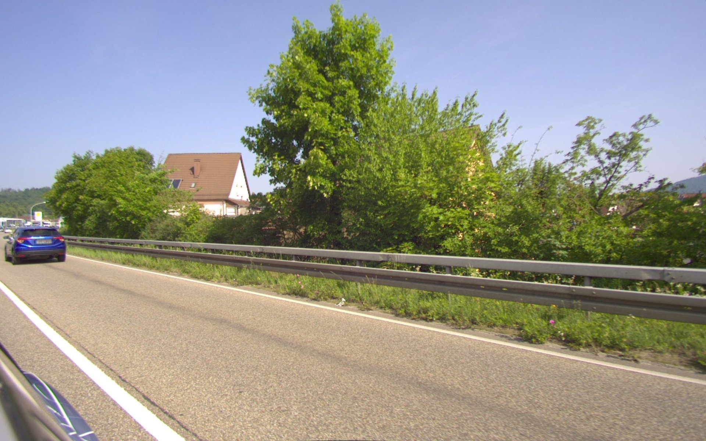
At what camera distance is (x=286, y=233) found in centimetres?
1473

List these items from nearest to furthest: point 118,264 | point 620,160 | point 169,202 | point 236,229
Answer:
1. point 620,160
2. point 236,229
3. point 118,264
4. point 169,202

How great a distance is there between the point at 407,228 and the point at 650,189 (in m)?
4.46

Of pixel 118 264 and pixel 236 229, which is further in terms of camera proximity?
pixel 118 264

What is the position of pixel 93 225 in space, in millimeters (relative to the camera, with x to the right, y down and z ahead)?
(-17299, 381, 25027)

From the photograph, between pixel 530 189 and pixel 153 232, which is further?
pixel 153 232

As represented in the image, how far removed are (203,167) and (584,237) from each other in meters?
47.4

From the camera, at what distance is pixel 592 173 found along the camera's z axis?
8.12 metres

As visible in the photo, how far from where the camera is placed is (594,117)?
27.1ft

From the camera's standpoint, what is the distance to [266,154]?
37.1 feet

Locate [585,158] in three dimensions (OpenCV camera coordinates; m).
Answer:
(4.76, -1.18, 7.32)

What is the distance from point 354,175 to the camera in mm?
9207

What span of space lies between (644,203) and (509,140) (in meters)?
2.78

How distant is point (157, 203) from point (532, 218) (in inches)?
687

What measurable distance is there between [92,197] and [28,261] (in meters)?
13.1

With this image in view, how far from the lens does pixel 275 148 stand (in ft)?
37.0

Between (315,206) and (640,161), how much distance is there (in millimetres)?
8017

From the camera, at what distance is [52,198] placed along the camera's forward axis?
28276 mm

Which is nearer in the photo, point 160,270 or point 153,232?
point 160,270

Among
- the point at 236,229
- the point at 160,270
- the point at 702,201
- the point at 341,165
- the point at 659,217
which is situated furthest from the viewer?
the point at 236,229

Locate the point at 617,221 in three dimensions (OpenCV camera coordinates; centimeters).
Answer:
(485, 4, 659)

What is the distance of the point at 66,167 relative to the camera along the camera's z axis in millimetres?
28702

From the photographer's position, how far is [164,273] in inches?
457
